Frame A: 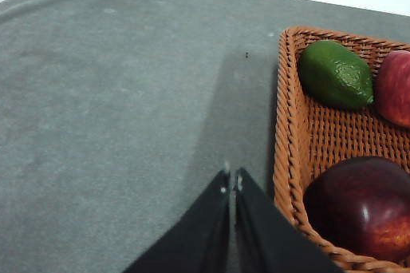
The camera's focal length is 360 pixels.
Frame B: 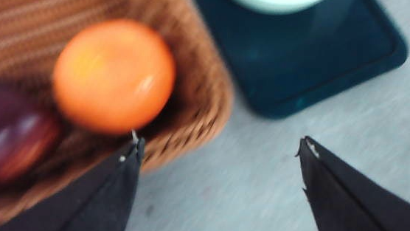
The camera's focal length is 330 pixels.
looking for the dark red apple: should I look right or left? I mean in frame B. Left.
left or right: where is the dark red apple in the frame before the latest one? Right.
